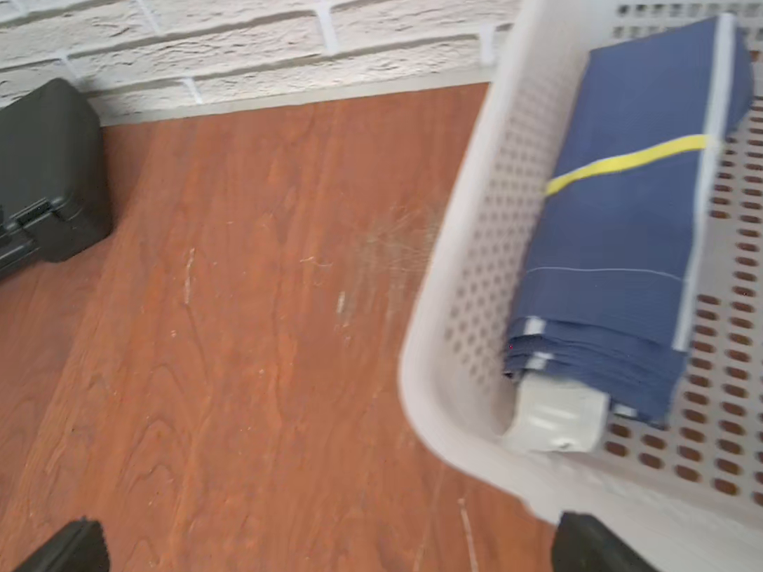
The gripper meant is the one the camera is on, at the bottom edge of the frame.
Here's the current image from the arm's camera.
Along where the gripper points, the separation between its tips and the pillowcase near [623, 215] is 7.2 inches.
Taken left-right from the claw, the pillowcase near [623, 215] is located 6.0 inches to the right.
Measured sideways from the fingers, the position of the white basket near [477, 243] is 2.7 inches to the right.
